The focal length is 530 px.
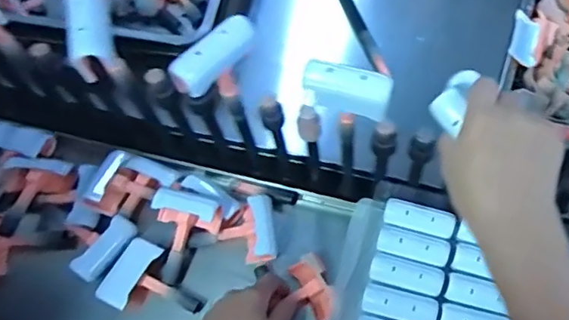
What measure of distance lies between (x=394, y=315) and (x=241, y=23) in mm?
309

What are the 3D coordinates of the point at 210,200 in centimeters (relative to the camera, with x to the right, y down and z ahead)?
(-8.2, 4.8, 65.3)

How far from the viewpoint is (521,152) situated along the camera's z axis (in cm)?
35.1

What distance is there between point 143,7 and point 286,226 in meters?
0.366

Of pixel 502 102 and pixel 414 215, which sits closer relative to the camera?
pixel 502 102

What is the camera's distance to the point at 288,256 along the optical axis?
0.642m

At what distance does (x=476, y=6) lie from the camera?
1.019 m

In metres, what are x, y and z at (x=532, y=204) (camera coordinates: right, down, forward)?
(0.170, 0.030, 0.341)

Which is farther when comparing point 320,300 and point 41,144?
point 41,144

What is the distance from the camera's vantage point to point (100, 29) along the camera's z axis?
498mm

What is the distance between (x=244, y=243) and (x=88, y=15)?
0.305 m

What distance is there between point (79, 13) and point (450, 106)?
1.043 feet

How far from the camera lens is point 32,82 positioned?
25.35 inches

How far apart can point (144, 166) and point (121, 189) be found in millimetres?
39

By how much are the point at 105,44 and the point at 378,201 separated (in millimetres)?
305

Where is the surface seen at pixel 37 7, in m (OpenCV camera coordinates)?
(-0.310, -0.196, 0.768)

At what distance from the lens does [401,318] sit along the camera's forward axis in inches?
20.02

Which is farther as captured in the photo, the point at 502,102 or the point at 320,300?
the point at 320,300

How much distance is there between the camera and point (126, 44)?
2.213 feet

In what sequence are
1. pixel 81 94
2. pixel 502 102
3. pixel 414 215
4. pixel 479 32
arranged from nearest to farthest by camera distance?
pixel 502 102 → pixel 414 215 → pixel 81 94 → pixel 479 32

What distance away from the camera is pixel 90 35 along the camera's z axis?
0.491 m

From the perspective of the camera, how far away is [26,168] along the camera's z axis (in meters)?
0.695

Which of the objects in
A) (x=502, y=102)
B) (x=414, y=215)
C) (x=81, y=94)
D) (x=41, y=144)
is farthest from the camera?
(x=41, y=144)
